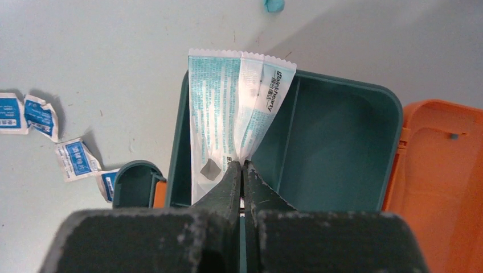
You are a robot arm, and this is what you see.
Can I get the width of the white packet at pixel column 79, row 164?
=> Approx. 4.2 centimeters
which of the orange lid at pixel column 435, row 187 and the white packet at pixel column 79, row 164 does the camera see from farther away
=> The white packet
